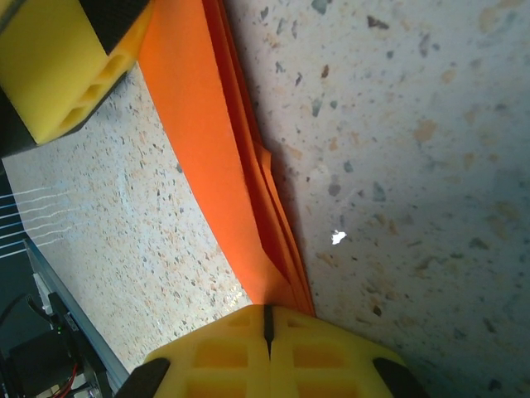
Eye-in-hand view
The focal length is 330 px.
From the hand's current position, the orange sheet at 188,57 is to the left.
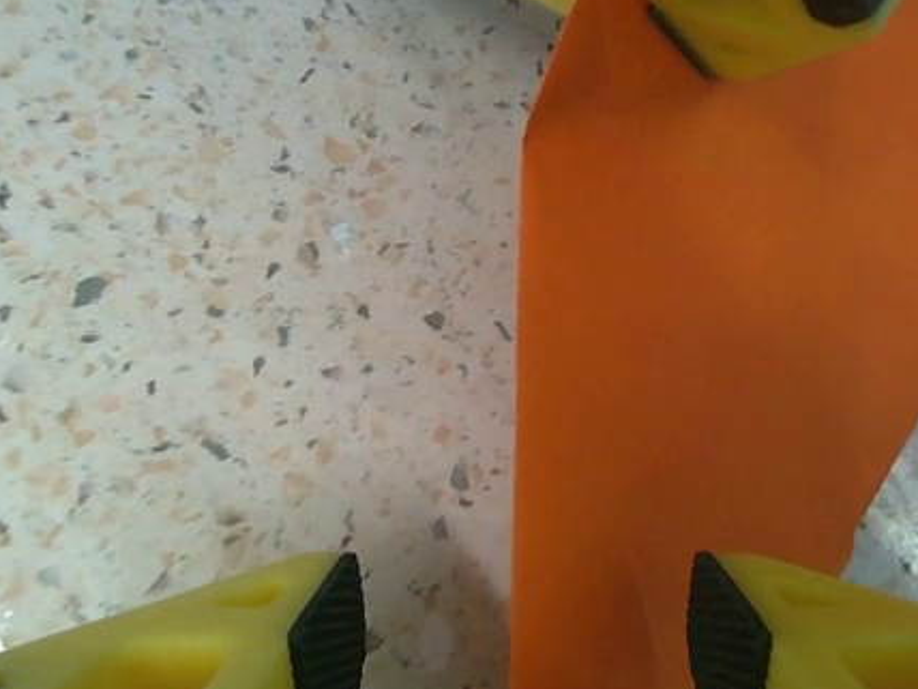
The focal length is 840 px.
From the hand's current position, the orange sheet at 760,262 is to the right.
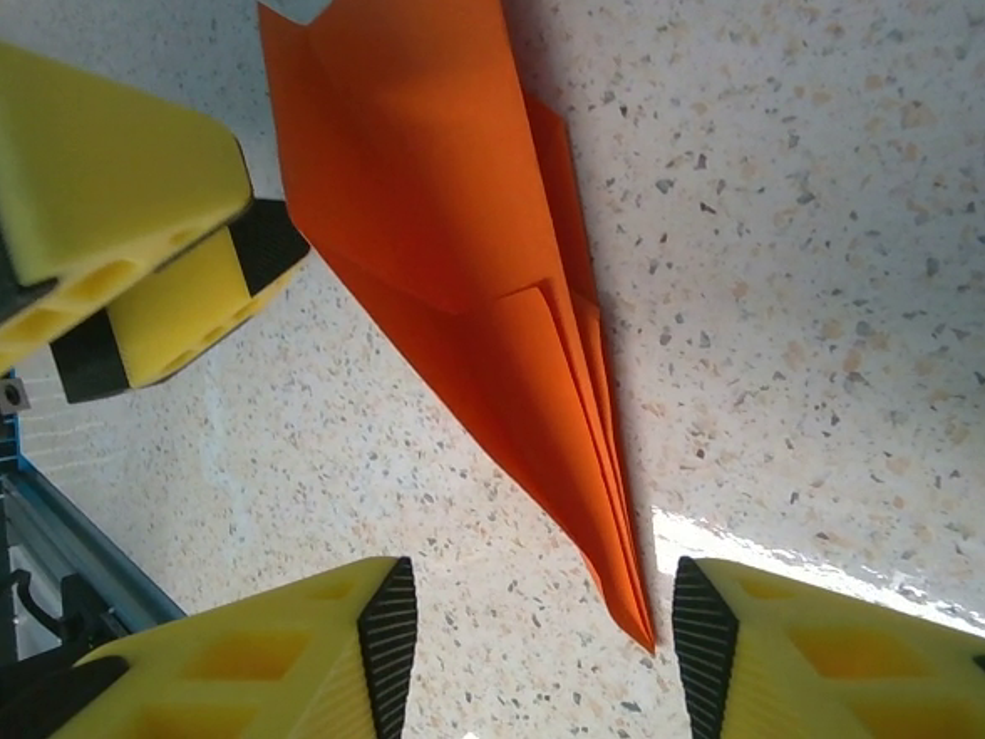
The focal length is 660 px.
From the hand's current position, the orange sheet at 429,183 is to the left.
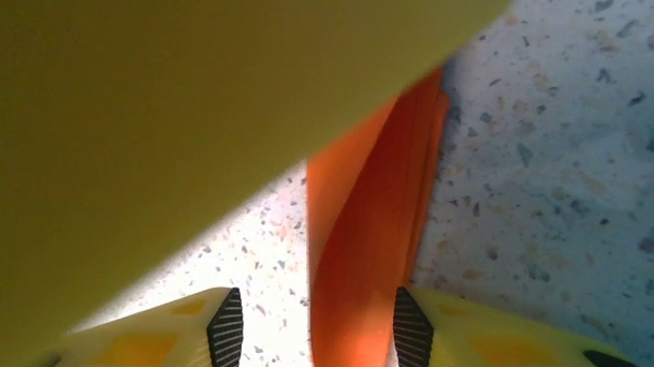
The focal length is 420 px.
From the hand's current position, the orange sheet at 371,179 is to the right.
